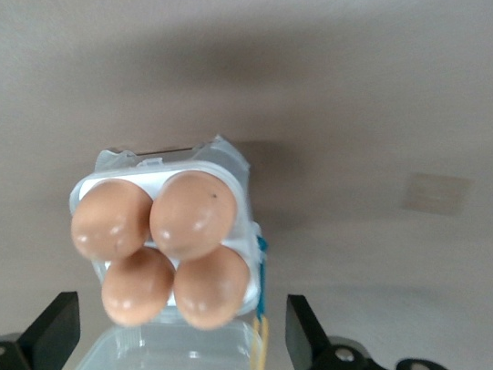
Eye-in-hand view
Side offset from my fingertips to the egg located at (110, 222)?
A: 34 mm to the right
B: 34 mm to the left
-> B
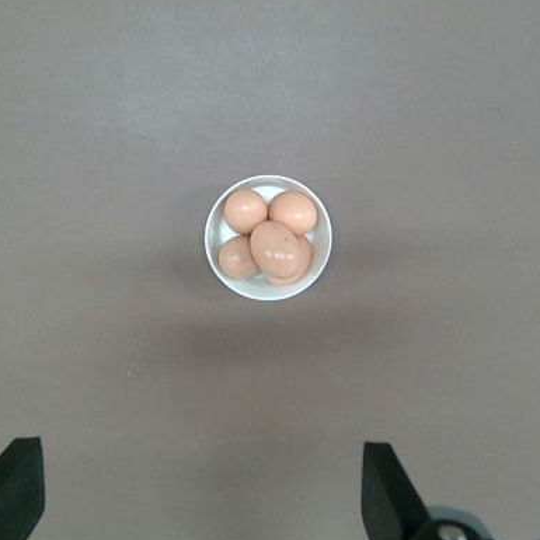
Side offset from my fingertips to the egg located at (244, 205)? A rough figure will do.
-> 15 mm to the right.
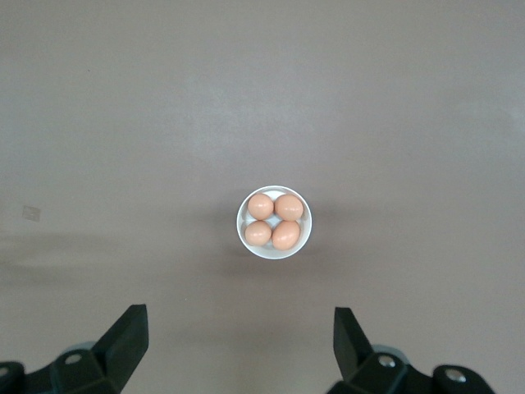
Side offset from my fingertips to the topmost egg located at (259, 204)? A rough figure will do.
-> 6 mm to the right.
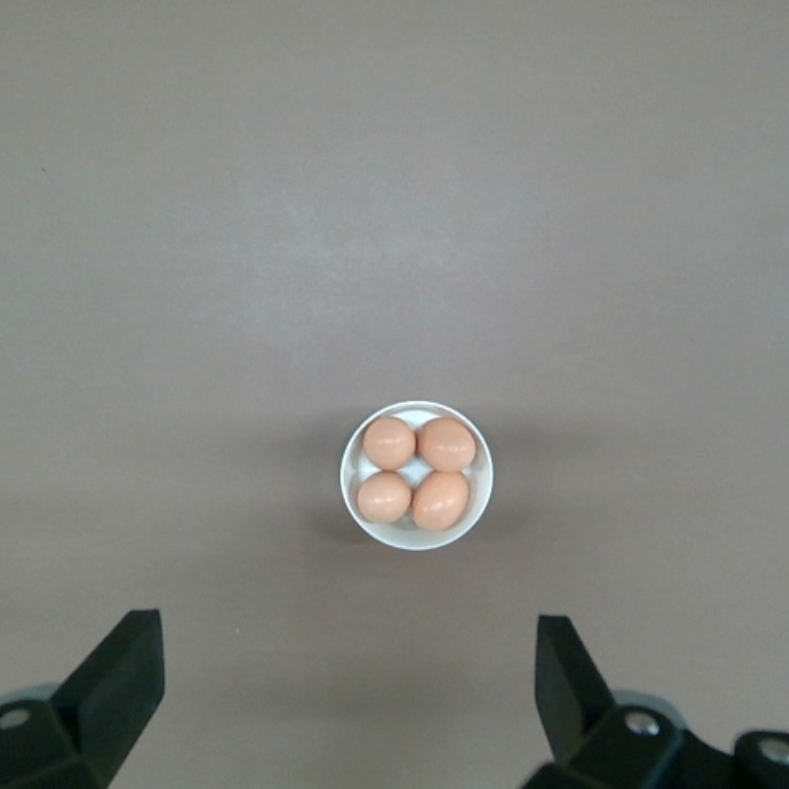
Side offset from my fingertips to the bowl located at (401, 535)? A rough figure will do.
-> 18 mm to the right.
